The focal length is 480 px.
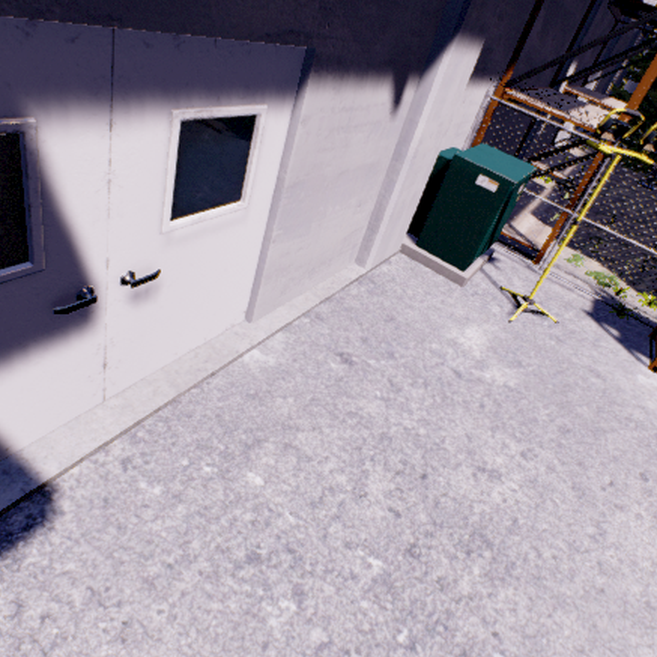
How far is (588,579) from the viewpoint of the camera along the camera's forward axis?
360 centimetres

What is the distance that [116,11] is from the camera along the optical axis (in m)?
2.02

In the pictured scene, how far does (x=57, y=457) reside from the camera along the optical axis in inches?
127

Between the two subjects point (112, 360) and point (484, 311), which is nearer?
point (112, 360)

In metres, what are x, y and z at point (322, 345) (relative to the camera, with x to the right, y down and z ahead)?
(-0.05, 0.15, 4.84)

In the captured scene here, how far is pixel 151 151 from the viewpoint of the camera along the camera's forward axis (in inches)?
106

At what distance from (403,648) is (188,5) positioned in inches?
144

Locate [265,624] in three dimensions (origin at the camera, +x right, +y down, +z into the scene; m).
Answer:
(-0.34, 1.65, 2.85)

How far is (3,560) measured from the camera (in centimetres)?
278

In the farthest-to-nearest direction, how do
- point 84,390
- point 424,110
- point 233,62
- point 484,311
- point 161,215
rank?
1. point 484,311
2. point 424,110
3. point 84,390
4. point 161,215
5. point 233,62

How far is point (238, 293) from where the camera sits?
14.3 feet

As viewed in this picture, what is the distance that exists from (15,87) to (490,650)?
3.88m

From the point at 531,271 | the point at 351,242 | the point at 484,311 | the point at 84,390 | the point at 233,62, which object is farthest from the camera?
the point at 531,271

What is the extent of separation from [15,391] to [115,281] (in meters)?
0.81

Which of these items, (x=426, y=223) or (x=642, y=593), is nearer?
(x=642, y=593)

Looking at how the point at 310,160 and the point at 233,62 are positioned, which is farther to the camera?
the point at 310,160

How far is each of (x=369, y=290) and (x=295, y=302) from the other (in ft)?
3.65

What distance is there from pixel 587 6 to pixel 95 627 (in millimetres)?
12844

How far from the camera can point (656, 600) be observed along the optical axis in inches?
142

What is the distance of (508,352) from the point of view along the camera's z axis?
5643 mm

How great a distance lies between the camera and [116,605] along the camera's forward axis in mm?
2752

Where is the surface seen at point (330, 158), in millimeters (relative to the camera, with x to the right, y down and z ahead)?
(22, -1516, 4180)

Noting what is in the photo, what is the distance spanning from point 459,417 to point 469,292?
2.49m
